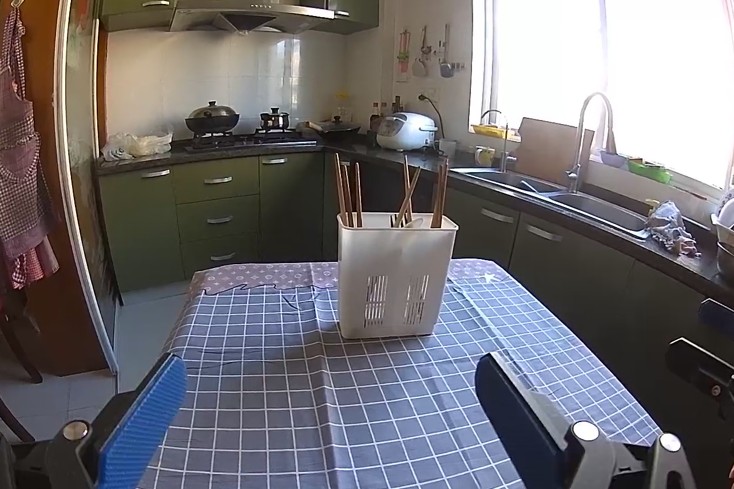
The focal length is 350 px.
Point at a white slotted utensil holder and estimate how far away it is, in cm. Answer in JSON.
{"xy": [395, 280], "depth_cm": 42.9}
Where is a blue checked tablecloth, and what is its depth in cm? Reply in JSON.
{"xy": [333, 434], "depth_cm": 31.7}
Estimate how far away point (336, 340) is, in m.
0.463
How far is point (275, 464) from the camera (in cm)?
28.1
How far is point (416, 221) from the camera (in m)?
0.458
